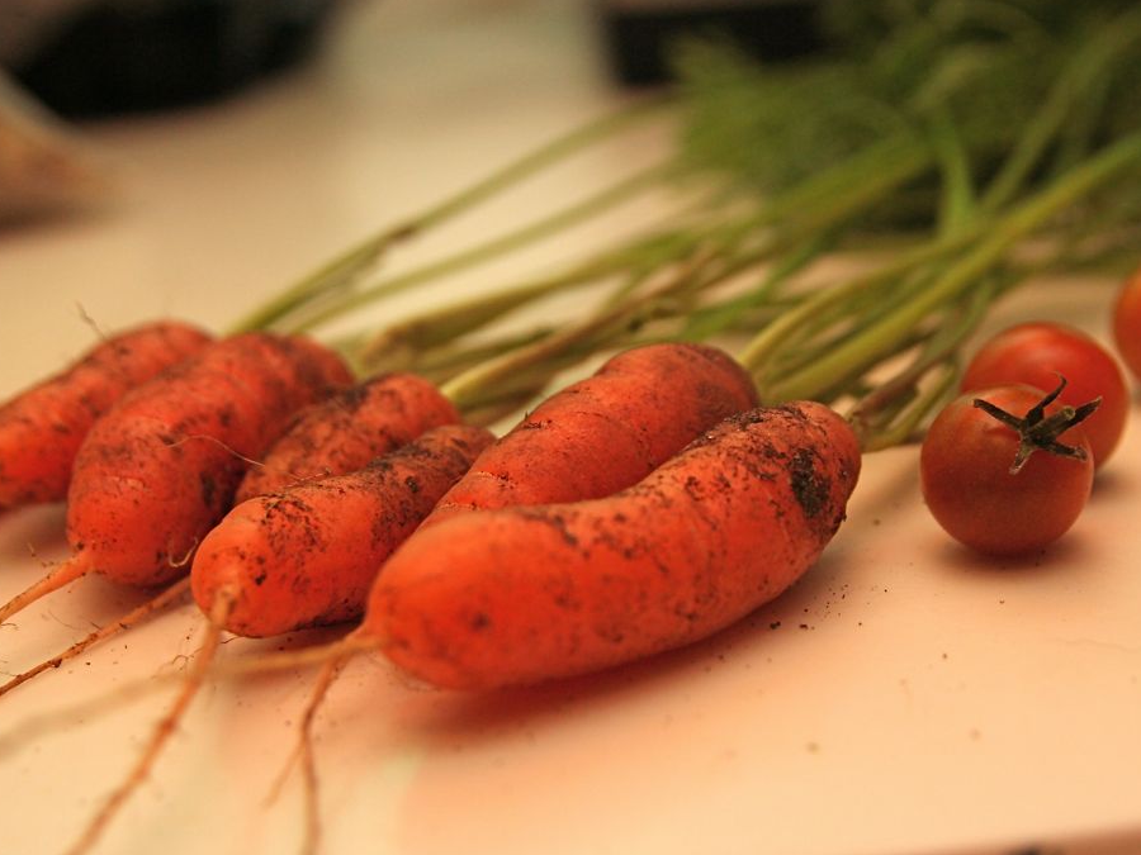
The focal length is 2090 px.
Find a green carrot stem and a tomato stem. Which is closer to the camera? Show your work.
Green carrot stem: pixel (443, 212), depth ≈ 42.4 cm
Tomato stem: pixel (1042, 426), depth ≈ 28.7 cm
Compare the depths: 28.7 < 42.4
Answer: tomato stem
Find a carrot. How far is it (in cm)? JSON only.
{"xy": [620, 557], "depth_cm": 26.8}
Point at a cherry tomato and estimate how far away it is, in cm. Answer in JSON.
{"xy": [1052, 364], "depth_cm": 32.6}
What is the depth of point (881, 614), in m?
0.287
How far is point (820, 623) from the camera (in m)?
0.286
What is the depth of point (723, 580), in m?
0.274
